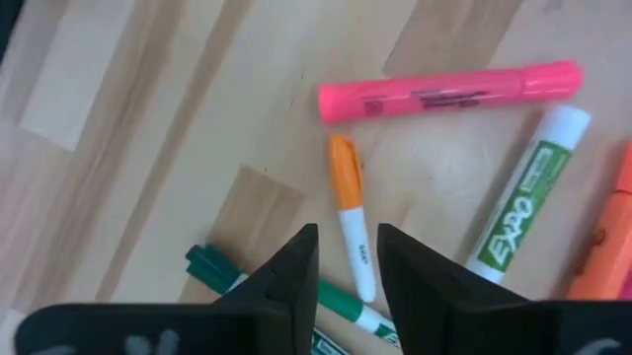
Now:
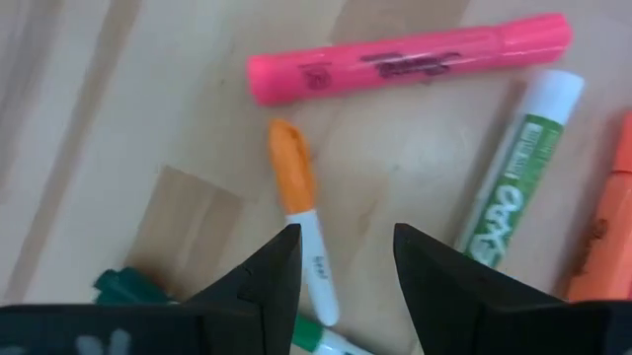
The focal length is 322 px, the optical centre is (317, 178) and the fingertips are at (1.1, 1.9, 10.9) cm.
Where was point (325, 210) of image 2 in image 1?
[370, 207]
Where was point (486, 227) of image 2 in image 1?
[502, 229]
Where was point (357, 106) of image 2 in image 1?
[401, 127]
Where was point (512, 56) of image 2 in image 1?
[530, 94]
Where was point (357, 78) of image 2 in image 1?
[404, 107]
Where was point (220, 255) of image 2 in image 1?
[282, 238]
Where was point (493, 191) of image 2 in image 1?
[510, 201]
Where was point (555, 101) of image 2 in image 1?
[565, 131]
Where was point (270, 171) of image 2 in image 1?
[327, 174]
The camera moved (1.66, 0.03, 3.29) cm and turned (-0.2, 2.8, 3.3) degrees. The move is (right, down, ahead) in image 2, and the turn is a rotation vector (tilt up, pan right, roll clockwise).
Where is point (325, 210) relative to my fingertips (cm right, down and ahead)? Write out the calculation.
Same point in image 1: (370, 207)
Lens distortion: small
Corrected for the turn = (370, 207) rotated by (0.2, -2.8, -3.3) degrees = (355, 203)
Parallax in x = 355 - 325 = 30 px
Pixels from centre = 355 - 317 = 38 px
Depth = (focal length · move right - pixels from centre · move ahead) / parallax = (322 · 1.66 - 38 · 3.29) / 30 = (534.52 - 125.02) / 30 = 409.5 / 30 = 13.7 cm
Right of the camera = (x - centre x) · depth / focal length = (325 - 317) · 13.7 / 322 = 0.3 cm
Down from the camera = (y - centre y) · depth / focal length = (210 - 178) · 13.7 / 322 = 1.4 cm
From the fingertips = (right, down, depth) - fingertips = (0.3, 1.4, 13.7) - (1.1, 1.9, 10.9) = (-0.8, -0.5, 2.8) cm
Would closing now pinch that exact spot? no
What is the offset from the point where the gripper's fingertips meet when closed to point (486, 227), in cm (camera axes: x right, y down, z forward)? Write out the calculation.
Same point in image 1: (502, 229)
Lens distortion: small
Corrected for the turn = (502, 229) rotated by (0.2, -2.8, -3.3) degrees = (484, 217)
Parallax in y = 217 - 227 = -10 px
Pixels from centre = 217 - 178 = 39 px
Depth = (focal length · move down - pixels from centre · move ahead) / parallax = (322 · 0.03 - 39 · 3.29) / (-10) = (9.66 - 128.31) / (-10) = -118.65 / (-10) = 11.9 cm
Right of the camera = (x - centre x) · depth / focal length = (486 - 317) · 11.9 / 322 = 6.2 cm
Down from the camera = (y - centre y) · depth / focal length = (227 - 178) · 11.9 / 322 = 1.8 cm
From the fingertips = (right, down, depth) - fingertips = (6.2, 1.8, 11.9) - (1.1, 1.9, 10.9) = (5.1, -0.1, 1.0) cm
Would closing now pinch that exact spot? no
